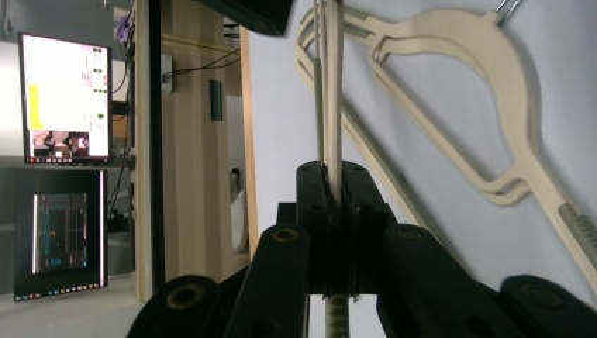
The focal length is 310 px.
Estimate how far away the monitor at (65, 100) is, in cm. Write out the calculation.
Real size ≈ 60.9 cm
Edge pixels: (65, 41), (65, 164)
Size in pixels = 164 − 41 = 123 px
Distance = focal length × real size ÷ size in pixels = 310 × 60.9 ÷ 123 = 153.5 cm
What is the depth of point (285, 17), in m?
0.106
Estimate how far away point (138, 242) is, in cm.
127.2
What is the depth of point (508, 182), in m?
0.171
